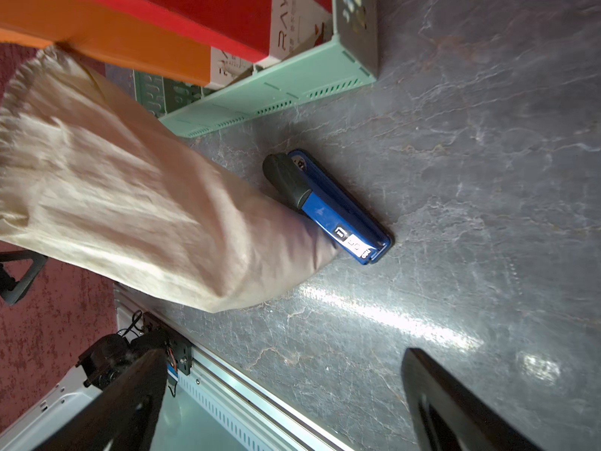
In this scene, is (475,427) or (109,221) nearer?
(475,427)

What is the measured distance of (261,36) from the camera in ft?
0.64

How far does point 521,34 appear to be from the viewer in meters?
0.20

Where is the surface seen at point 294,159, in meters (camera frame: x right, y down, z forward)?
(-0.009, -0.075, 0.306)

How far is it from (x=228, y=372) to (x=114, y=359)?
0.721ft

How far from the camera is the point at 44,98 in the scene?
169mm

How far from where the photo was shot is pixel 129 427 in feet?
0.25

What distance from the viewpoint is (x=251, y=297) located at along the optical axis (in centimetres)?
24.9

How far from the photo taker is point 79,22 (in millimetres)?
173

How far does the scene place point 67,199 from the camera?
17.9 cm

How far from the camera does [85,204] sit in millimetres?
184

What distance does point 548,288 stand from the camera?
0.21m

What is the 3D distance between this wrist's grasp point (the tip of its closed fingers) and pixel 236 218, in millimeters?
160

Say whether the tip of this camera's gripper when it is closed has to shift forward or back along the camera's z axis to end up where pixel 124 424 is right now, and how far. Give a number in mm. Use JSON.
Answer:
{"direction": "back", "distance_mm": 26}

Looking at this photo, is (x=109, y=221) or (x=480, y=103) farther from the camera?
(x=480, y=103)

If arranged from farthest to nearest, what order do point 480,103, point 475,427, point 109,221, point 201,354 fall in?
point 201,354
point 480,103
point 109,221
point 475,427

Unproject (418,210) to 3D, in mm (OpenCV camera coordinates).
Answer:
(111, -14, 250)

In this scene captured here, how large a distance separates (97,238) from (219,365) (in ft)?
1.18

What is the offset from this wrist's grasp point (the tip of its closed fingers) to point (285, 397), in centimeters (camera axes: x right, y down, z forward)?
(-1.7, 18.8, 28.2)

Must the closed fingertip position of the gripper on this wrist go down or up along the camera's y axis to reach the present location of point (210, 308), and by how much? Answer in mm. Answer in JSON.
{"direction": "down", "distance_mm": 23}

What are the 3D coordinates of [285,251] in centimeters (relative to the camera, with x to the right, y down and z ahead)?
(-1.6, 2.4, 25.3)

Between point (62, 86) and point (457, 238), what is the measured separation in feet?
1.13

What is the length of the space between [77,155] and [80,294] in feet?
2.28

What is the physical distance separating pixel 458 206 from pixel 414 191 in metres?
0.04

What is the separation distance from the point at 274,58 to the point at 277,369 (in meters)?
0.37

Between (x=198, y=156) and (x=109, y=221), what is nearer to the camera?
(x=109, y=221)

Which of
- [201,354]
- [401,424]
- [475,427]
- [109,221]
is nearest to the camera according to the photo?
[475,427]
